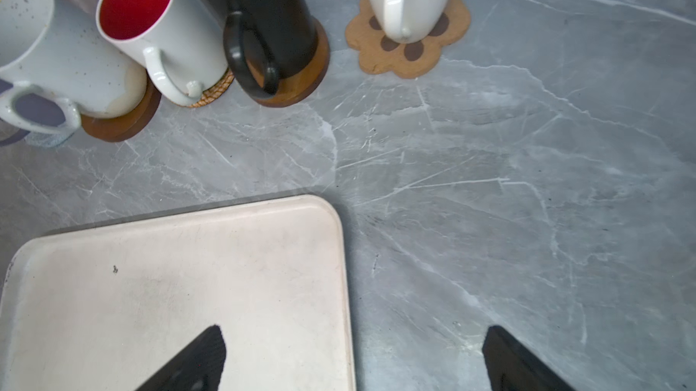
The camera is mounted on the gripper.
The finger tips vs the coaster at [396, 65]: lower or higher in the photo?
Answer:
Lower
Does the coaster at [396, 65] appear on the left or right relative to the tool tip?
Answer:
Right
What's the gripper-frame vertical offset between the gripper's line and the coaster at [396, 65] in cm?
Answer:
Up by 8.0 cm
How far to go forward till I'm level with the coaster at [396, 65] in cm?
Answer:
Approximately 22.7 cm
